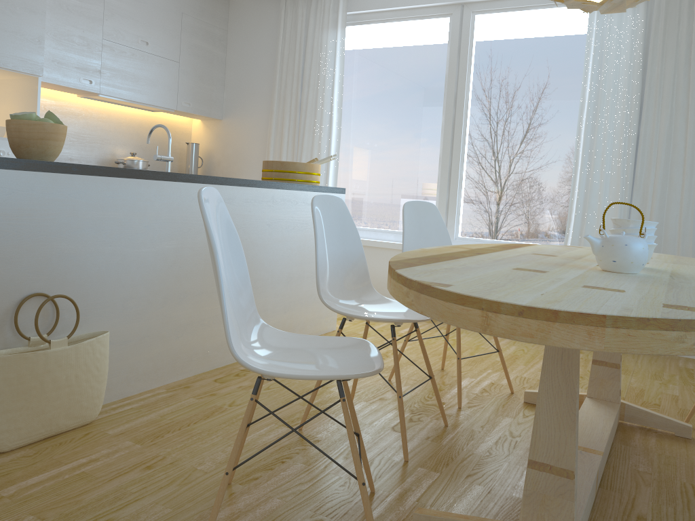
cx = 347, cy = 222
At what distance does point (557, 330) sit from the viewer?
106 cm

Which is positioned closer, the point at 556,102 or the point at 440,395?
the point at 440,395

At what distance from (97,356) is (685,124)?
369 cm

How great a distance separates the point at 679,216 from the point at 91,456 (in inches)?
143

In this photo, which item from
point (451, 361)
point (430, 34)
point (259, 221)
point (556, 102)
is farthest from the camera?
point (430, 34)

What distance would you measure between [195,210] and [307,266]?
1.05m

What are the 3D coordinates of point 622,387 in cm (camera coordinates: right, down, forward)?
(144, 86, 314)

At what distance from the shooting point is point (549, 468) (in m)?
1.50

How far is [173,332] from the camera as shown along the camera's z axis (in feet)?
8.89

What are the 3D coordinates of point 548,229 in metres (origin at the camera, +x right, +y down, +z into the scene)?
(1.48, 0.05, 4.43)

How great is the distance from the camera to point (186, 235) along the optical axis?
8.97ft

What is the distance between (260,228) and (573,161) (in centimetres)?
243

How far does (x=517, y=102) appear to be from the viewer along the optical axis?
4.53 meters

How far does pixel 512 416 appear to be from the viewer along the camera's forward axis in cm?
259

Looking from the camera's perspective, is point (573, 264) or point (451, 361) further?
point (451, 361)

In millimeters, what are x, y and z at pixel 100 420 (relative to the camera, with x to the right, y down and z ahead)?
(-925, 739, 2246)

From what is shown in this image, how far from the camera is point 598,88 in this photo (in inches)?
163

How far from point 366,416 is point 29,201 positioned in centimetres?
152

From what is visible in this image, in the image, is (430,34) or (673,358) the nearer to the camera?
(673,358)

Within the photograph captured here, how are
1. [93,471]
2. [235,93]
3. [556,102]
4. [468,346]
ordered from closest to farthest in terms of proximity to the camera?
[93,471], [468,346], [556,102], [235,93]

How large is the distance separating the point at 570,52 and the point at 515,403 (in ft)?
8.98

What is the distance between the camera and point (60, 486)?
1.75 meters

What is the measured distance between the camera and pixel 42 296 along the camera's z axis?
83.7 inches
